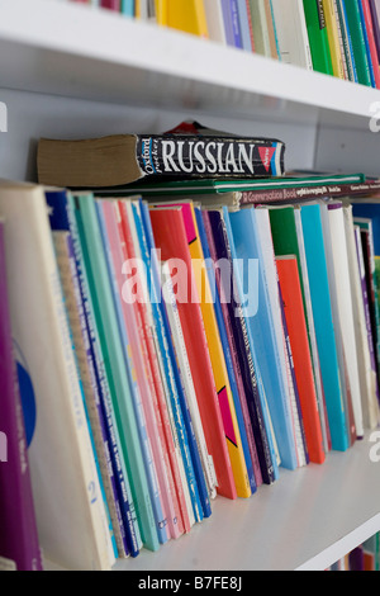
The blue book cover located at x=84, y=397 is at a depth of 72 cm.
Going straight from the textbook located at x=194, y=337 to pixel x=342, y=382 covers 21 cm.
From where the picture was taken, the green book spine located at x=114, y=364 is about 73 cm away.
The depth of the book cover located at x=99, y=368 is 72 cm.
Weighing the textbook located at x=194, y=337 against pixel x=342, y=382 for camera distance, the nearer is the textbook located at x=194, y=337.
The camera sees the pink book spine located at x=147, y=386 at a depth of 75 cm.
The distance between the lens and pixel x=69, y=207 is 69 cm.
